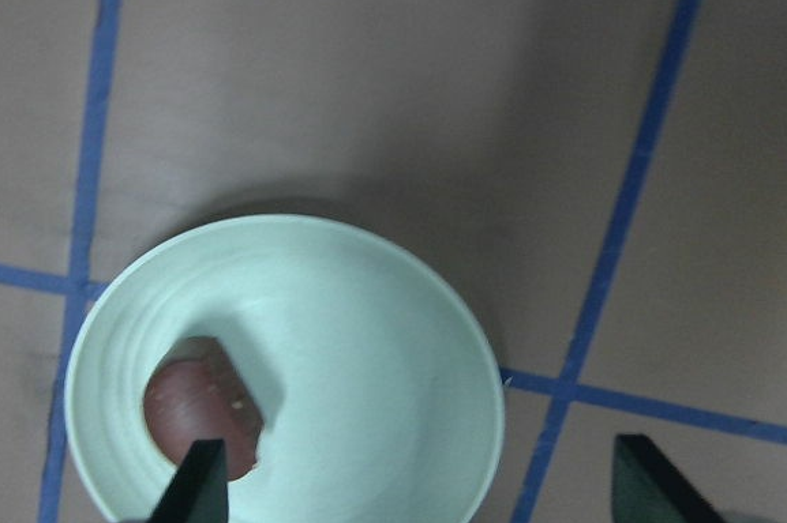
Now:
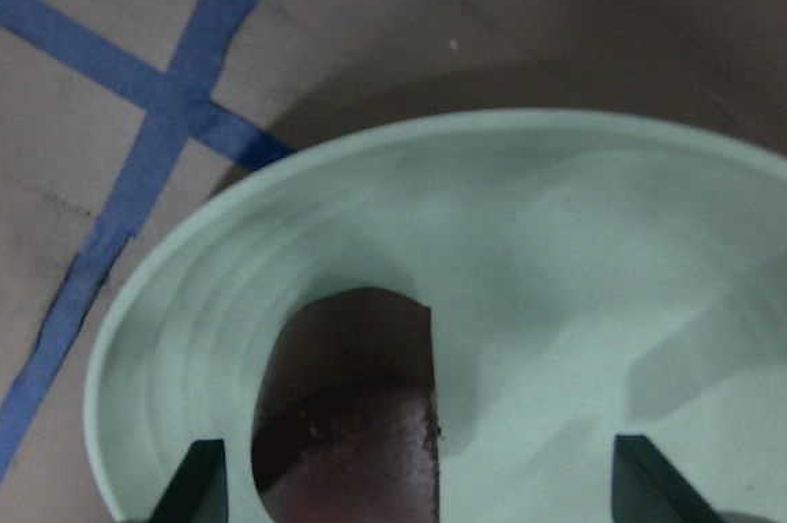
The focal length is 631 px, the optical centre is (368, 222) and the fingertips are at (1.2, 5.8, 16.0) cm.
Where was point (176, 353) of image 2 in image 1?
[114, 412]
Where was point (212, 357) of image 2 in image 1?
[135, 410]
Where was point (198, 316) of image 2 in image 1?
[117, 386]
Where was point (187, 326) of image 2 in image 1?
[114, 394]
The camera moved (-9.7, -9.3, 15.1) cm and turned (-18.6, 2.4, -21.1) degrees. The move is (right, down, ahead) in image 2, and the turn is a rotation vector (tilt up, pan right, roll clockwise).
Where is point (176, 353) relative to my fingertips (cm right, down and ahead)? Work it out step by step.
In image 1: (114, 412)
Lens distortion: small
With the camera's turn undone = (114, 412) rotated by (18.6, -2.4, 21.1) degrees = (74, 100)
Parallax in y = 100 - 353 = -253 px
Pixels from centre = 100 - 222 = -122 px
Depth = (focal length * move down - pixels from centre * move ahead) / parallax = (631 * (-9.3) - (-122) * 15.1) / (-253) = (-5868.3 - (-1842.2)) / (-253) = -4026.1 / (-253) = 15.9 cm
Right of the camera = (x - centre x) * depth / focal length = (176 - 368) * 15.9 / 631 = -4.8 cm
Down from the camera = (y - centre y) * depth / focal length = (353 - 222) * 15.9 / 631 = 3.3 cm
Offset = (right, down, depth) - fingertips = (-4.8, 3.3, 15.9) - (1.2, 5.8, 16.0) = (-6.0, -2.5, -0.1) cm
Is that point where the fingertips would close? no
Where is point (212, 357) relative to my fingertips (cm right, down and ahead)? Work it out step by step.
In image 1: (135, 410)
Lens distortion: small
With the camera's turn undone = (135, 410) rotated by (18.6, -2.4, 21.1) degrees = (95, 106)
Parallax in y = 106 - 357 = -251 px
Pixels from centre = 106 - 222 = -116 px
Depth = (focal length * move down - pixels from centre * move ahead) / parallax = (631 * (-9.3) - (-116) * 15.1) / (-251) = (-5868.3 - (-1751.6)) / (-251) = -4116.7 / (-251) = 16.4 cm
Right of the camera = (x - centre x) * depth / focal length = (212 - 368) * 16.4 / 631 = -4.1 cm
Down from the camera = (y - centre y) * depth / focal length = (357 - 222) * 16.4 / 631 = 3.5 cm
Offset = (right, down, depth) - fingertips = (-4.1, 3.5, 16.4) - (1.2, 5.8, 16.0) = (-5.3, -2.3, 0.4) cm
Is that point where the fingertips would close? no
